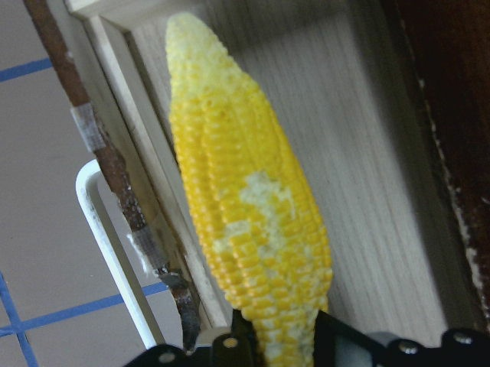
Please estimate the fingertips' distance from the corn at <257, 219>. approx. 6.1 cm
